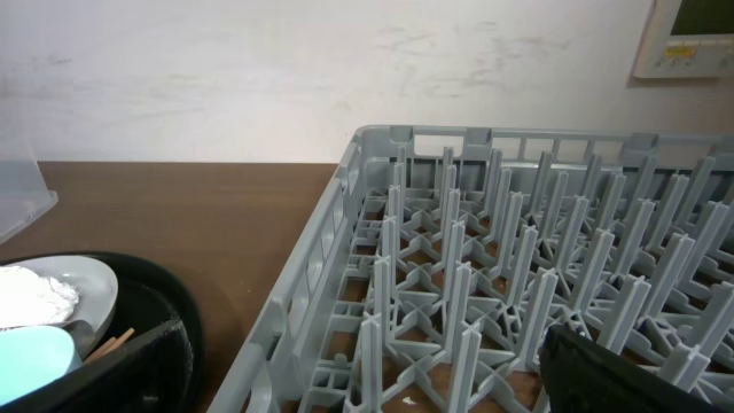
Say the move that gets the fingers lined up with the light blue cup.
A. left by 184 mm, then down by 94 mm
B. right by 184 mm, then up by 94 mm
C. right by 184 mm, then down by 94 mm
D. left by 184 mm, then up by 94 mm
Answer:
A
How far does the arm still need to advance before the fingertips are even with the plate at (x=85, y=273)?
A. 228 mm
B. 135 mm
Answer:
A
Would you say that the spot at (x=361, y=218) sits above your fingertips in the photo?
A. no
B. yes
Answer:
B
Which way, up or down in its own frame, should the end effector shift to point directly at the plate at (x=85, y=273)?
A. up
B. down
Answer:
B
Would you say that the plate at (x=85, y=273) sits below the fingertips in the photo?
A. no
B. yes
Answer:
A
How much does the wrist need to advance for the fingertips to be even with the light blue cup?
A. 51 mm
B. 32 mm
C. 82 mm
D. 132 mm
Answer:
C
